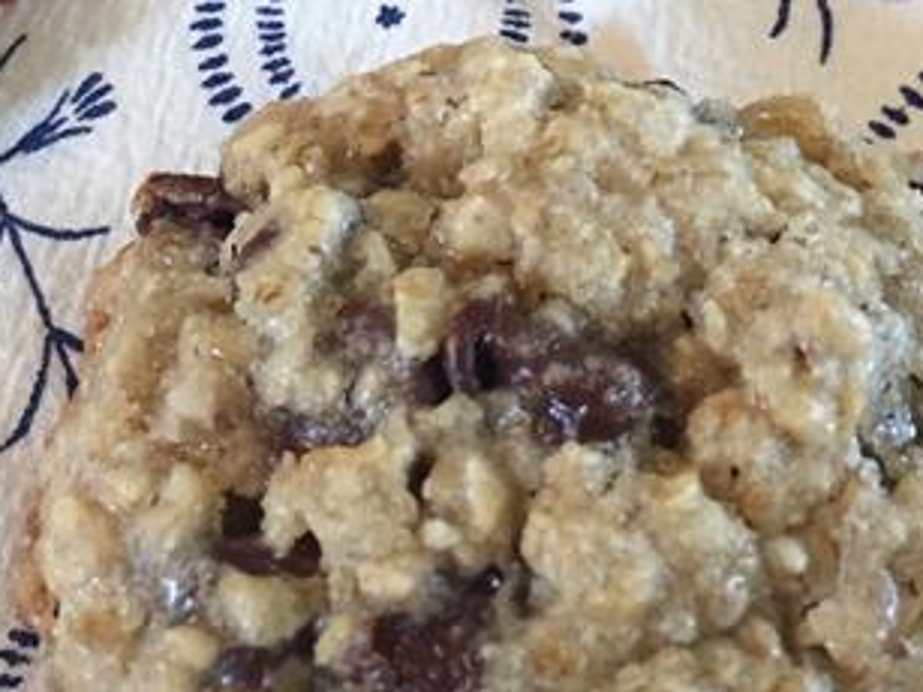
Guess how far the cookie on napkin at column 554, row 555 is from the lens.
Estimated at 23.7 centimeters.

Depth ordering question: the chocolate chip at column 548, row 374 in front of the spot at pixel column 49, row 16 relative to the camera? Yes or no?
Yes.

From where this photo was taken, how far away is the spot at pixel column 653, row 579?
It's about 23.7 centimeters away.

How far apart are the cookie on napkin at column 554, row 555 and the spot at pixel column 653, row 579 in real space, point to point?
Straight line: 0.7 centimeters.

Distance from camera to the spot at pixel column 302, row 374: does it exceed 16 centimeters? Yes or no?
Yes.

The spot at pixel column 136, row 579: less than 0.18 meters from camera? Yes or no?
No.

